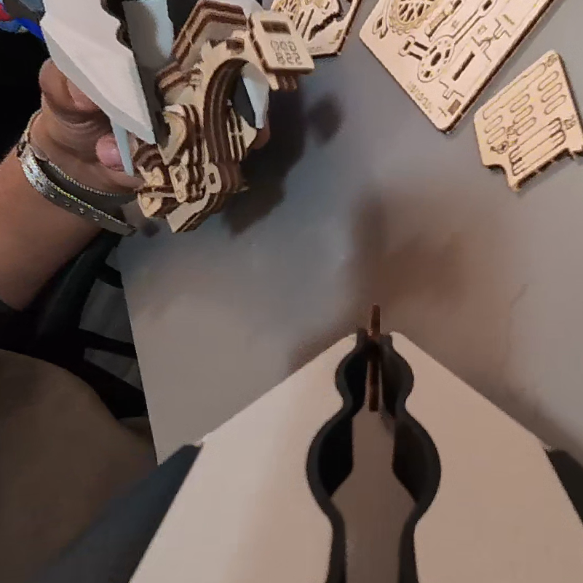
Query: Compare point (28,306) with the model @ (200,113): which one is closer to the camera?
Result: Closer: the model @ (200,113)
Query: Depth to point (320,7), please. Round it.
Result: 30 cm, roughly.
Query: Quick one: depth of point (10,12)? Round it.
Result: Maybe 24 cm.
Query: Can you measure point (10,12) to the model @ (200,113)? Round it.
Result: That's roughly 9 cm.
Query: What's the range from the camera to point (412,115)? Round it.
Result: The depth is 21 cm.
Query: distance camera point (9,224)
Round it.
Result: The depth is 43 cm.
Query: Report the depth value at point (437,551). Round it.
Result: About 7 cm.
